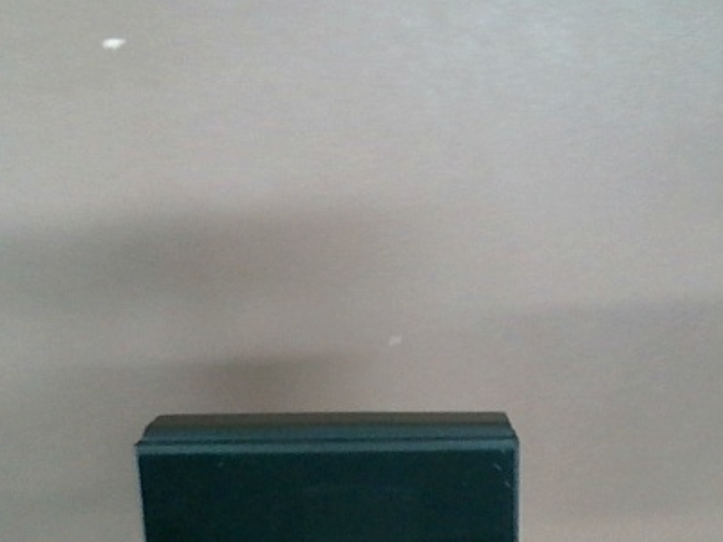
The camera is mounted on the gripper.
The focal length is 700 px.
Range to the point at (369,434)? 12.3 cm
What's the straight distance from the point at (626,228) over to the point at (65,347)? 20.3 cm
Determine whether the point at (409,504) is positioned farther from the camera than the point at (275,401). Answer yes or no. no
